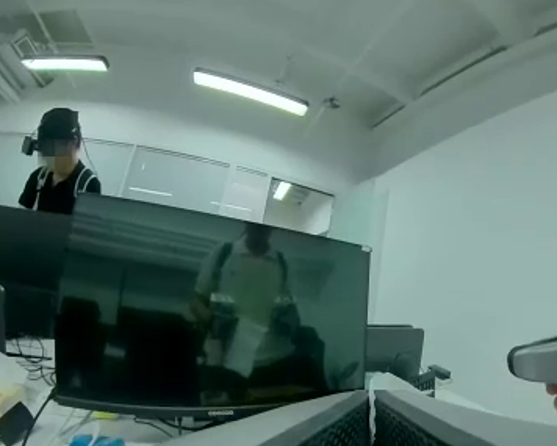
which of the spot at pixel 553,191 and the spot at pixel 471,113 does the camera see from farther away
The spot at pixel 471,113

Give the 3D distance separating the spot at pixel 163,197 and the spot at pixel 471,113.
11.5 feet

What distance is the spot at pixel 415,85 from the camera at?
8.9 feet

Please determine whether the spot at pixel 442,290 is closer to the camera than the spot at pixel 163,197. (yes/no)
Yes

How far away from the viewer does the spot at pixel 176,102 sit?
10.4 feet

